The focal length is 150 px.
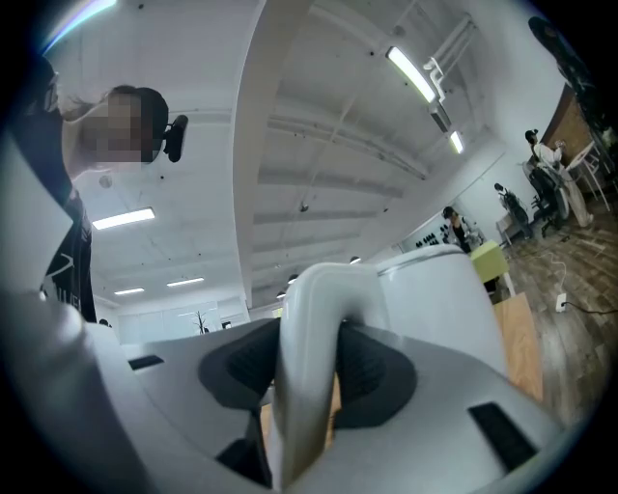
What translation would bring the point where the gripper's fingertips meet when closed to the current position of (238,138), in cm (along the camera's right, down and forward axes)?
(-50.2, -81.8, 71.3)

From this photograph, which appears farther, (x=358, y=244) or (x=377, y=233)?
(x=358, y=244)

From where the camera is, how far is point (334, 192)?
4239 mm

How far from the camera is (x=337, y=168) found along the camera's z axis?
3409 mm

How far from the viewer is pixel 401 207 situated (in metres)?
5.787

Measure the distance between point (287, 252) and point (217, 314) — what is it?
3797 mm

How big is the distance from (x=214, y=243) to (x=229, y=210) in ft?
5.111

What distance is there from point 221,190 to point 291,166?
1608 mm

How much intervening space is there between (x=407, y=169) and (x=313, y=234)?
13.977ft

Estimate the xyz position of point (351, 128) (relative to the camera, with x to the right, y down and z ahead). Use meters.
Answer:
(0.774, -2.212, 2.220)

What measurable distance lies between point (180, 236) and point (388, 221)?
8094mm

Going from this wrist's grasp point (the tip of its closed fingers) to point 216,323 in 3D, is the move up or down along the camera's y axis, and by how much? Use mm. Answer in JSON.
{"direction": "down", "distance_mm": 2860}

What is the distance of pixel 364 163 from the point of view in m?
3.516

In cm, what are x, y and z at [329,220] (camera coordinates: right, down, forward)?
(75.3, -104.3, 558.8)

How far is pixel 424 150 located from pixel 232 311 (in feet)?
30.398

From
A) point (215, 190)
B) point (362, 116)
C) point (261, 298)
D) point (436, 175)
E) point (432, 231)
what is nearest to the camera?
point (362, 116)

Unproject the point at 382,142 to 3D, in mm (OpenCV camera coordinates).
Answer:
(1633, -2371, 2666)

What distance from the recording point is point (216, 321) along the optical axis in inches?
182.67

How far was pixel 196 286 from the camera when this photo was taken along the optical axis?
16.662ft

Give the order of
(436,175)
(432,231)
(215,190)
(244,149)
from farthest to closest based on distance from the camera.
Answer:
1. (432,231)
2. (436,175)
3. (215,190)
4. (244,149)

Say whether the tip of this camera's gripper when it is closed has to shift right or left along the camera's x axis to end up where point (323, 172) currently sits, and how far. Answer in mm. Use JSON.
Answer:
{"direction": "right", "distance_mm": 319}

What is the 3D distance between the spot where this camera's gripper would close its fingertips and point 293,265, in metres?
7.525

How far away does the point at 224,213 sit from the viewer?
11.020ft

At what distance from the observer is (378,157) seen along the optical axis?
304.7 centimetres

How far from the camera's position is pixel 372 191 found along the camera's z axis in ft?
14.927

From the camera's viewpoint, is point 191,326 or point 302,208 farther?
point 191,326

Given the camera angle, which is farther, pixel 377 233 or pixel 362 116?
pixel 377 233
